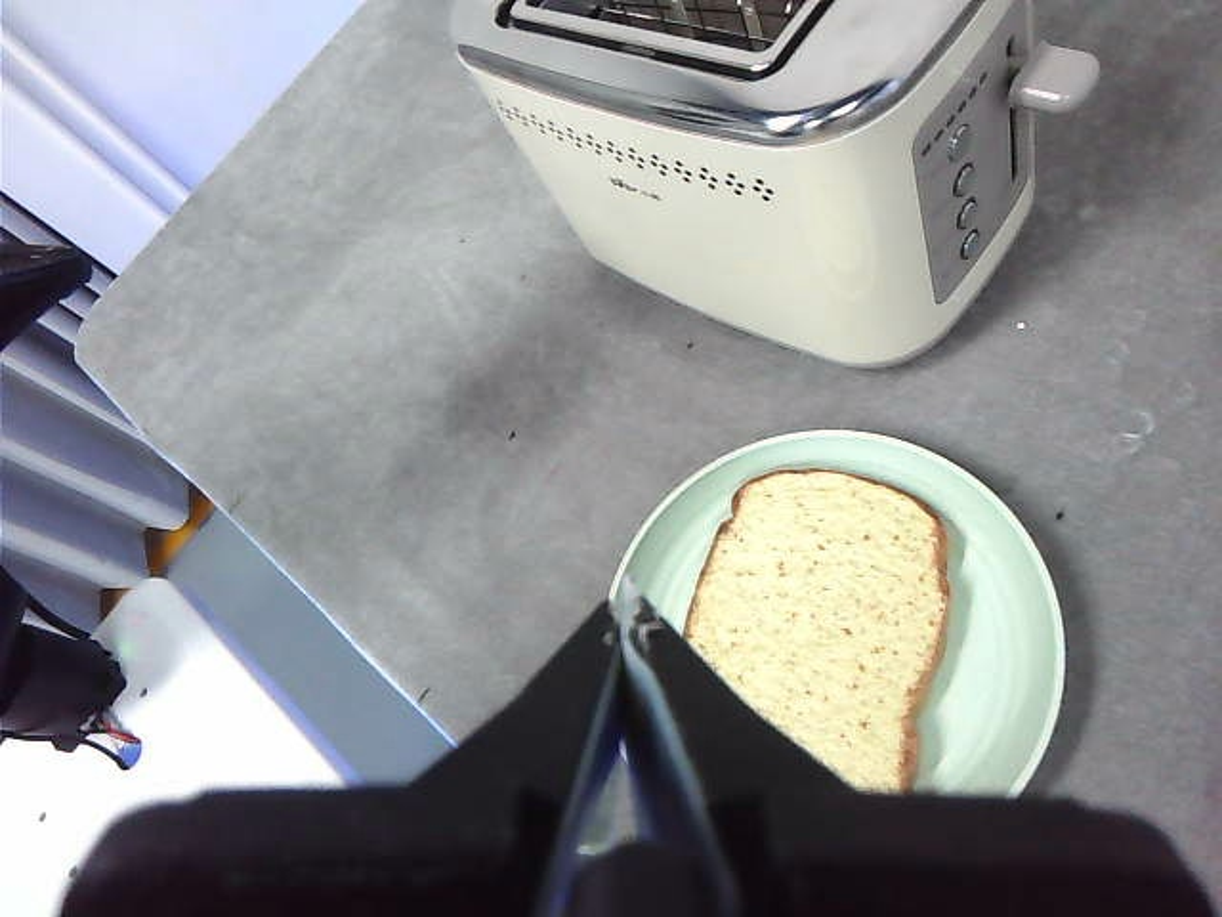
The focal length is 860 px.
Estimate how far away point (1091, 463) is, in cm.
39.1
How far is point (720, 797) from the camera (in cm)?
7.4
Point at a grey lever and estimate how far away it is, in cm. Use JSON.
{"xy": [1058, 77], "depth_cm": 33.6}
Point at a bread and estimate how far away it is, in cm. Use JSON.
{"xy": [821, 600], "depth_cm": 38.6}
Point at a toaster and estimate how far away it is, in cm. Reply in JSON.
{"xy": [808, 170], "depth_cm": 32.1}
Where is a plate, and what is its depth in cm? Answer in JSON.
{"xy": [986, 721], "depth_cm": 35.5}
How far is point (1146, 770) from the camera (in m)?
0.332
